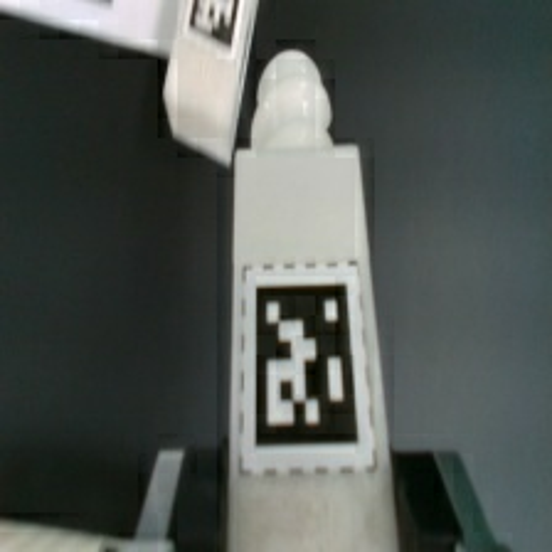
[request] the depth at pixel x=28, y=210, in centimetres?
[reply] 18.7 cm
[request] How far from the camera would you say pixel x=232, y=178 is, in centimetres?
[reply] 20.0 cm
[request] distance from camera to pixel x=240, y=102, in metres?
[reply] 0.205 m
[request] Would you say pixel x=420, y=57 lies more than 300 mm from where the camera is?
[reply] No
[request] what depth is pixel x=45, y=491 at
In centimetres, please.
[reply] 17.8 cm
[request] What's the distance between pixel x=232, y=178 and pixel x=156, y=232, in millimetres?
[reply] 41 mm
